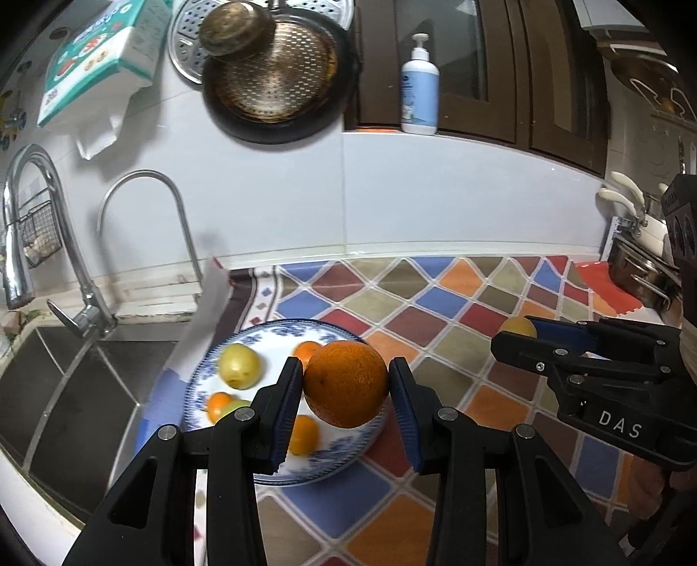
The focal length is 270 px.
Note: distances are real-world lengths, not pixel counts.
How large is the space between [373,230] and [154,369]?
16.27 inches

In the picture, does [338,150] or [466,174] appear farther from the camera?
[466,174]

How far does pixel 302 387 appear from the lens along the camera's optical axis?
10.9 centimetres

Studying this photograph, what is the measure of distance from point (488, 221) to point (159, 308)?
0.64m

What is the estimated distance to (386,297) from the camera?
1.360 feet

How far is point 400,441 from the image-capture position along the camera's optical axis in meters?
0.22

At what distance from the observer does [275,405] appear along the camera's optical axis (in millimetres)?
82

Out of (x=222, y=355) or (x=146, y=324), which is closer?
(x=222, y=355)

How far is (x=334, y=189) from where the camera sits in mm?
390

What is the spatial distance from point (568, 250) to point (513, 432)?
2.188ft

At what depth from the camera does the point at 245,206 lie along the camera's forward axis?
0.39m

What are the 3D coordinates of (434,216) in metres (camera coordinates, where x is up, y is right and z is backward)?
(0.137, 0.152, -0.427)

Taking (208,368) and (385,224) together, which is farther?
(385,224)

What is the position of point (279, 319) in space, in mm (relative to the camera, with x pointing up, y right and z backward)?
(-32, -89, -352)

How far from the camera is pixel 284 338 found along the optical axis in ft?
1.08

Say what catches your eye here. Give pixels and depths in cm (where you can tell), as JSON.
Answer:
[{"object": "blue-and-white plate", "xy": [279, 325], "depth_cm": 34.5}, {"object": "dark pan", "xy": [279, 79], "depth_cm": 25.2}, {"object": "steel sink", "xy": [79, 383]}, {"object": "pump bottle", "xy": [419, 92], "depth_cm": 31.4}]

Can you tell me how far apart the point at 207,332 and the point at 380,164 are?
1.166ft

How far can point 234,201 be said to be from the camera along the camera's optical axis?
1.251 ft
